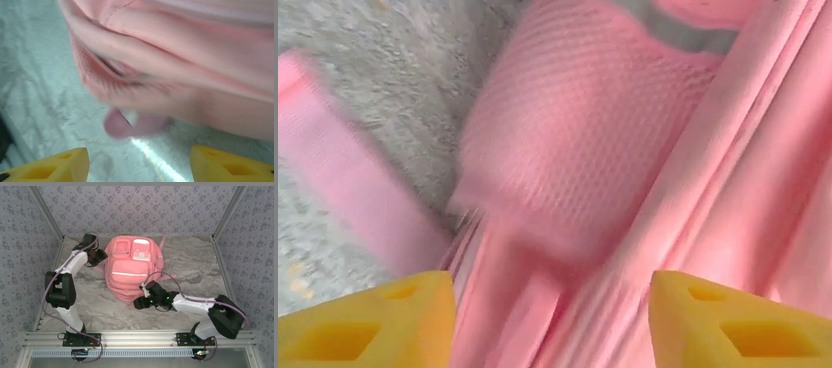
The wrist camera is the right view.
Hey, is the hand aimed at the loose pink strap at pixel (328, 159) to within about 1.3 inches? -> no
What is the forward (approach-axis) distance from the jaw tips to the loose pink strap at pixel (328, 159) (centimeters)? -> 7.8
